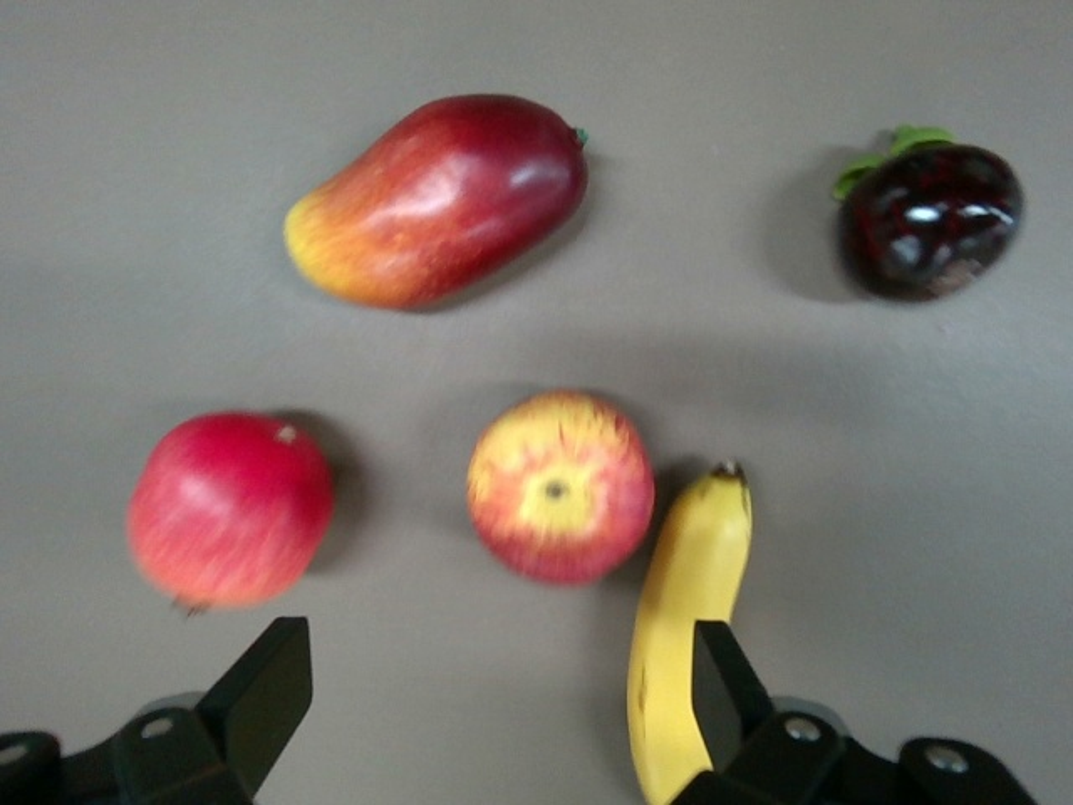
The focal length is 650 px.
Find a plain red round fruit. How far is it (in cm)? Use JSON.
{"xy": [228, 512], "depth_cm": 23.7}
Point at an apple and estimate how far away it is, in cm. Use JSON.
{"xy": [560, 490], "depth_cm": 23.6}
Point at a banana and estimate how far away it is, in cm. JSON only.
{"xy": [701, 544], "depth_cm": 26.4}
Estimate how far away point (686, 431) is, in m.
0.294
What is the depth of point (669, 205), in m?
0.282
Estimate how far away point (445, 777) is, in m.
0.322
